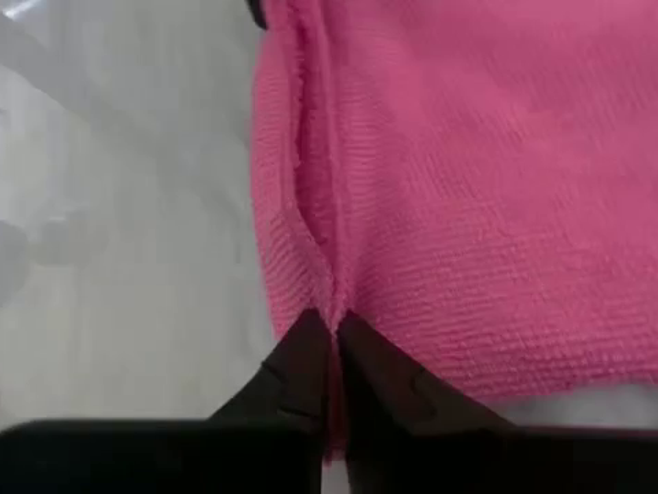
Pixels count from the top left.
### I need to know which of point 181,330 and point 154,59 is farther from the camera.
point 154,59

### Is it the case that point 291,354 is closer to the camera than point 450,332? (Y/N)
Y

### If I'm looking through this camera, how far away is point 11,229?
15.4 centimetres

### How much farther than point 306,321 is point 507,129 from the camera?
2.3 centimetres

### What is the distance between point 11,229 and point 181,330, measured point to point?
8.7 centimetres

